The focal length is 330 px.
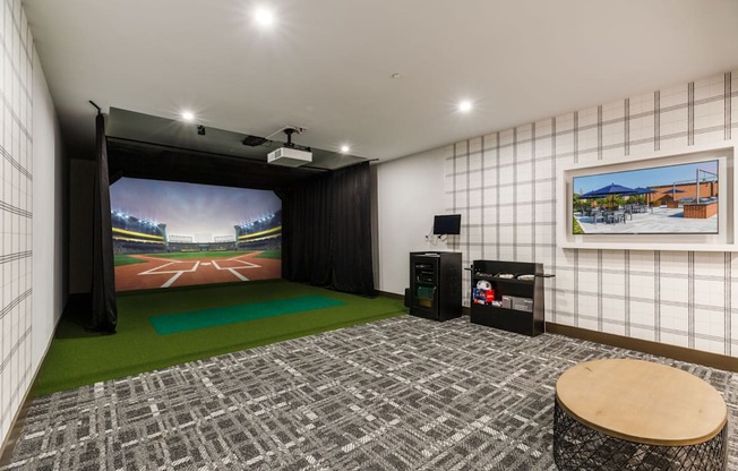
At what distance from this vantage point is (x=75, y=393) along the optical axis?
2609mm

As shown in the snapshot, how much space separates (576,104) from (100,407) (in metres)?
5.22

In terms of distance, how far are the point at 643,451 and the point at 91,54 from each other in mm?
4727

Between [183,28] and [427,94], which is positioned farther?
[427,94]

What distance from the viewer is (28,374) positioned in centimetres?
255

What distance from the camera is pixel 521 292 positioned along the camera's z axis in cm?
422

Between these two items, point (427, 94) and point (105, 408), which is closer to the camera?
point (105, 408)

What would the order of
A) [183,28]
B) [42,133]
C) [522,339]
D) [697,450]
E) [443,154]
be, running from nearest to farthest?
[697,450] < [183,28] < [42,133] < [522,339] < [443,154]

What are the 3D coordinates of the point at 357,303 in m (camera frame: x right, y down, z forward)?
(-0.21, 1.22, 5.96)

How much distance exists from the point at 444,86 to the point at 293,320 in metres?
3.58

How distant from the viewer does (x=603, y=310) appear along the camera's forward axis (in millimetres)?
3801

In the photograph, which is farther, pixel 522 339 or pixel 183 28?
pixel 522 339

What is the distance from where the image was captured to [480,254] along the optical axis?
197 inches

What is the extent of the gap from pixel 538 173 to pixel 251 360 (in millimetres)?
4070

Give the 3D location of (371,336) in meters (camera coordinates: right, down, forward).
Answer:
(0.03, 1.22, 4.02)

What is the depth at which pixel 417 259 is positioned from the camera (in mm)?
5145

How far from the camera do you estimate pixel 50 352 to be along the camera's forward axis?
351cm

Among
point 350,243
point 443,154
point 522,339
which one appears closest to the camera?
point 522,339

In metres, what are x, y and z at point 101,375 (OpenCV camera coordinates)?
(-2.36, 1.23, 2.95)

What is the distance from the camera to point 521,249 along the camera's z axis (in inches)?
178

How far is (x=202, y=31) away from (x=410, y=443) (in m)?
3.09

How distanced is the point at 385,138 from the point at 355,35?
2.68m

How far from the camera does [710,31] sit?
2420 millimetres
